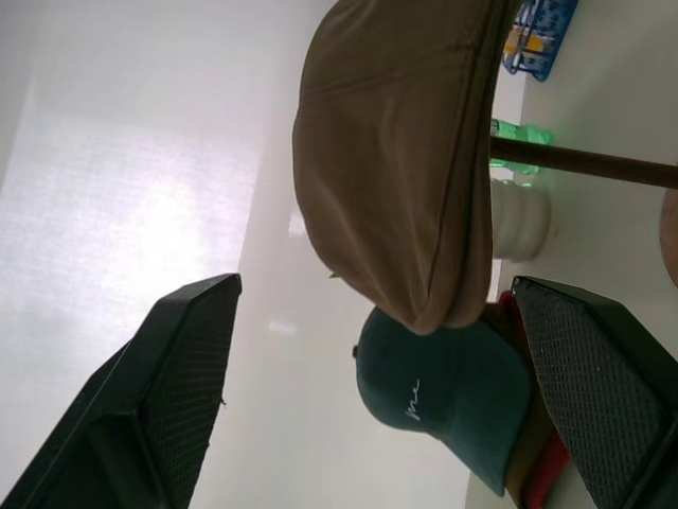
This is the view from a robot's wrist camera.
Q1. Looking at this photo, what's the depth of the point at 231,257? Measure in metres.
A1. 0.747 metres.

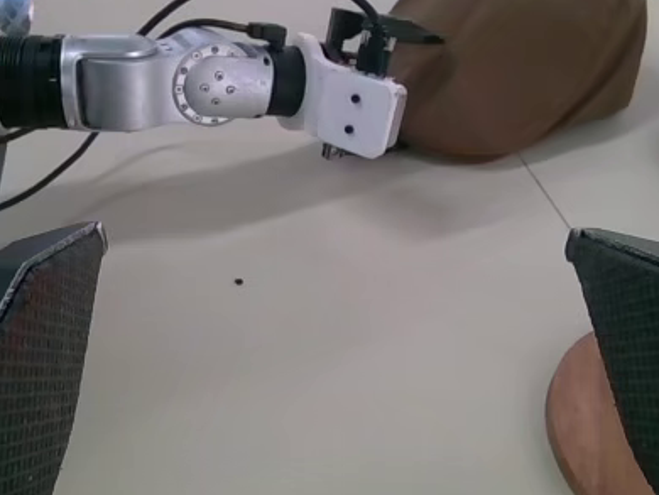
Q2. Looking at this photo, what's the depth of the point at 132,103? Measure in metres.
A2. 0.381 metres.

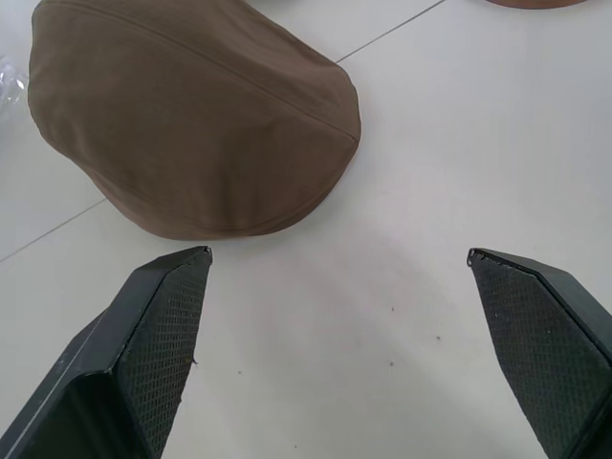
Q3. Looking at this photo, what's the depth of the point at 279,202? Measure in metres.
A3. 0.244 metres.

